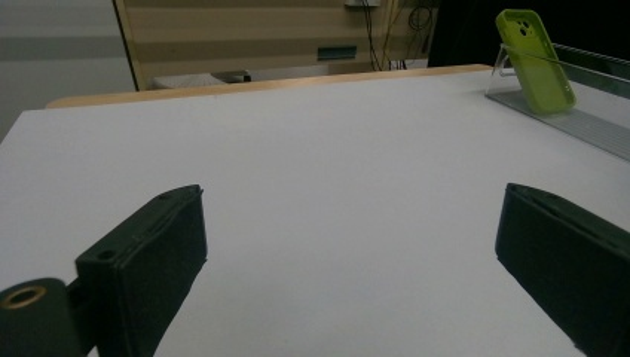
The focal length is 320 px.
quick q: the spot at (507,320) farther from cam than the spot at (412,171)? no
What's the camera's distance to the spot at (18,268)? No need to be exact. around 18 cm
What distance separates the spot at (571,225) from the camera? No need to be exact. around 7 cm
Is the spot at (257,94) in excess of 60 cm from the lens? no
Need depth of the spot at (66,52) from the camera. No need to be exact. around 114 cm
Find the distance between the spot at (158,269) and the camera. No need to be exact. around 7 cm
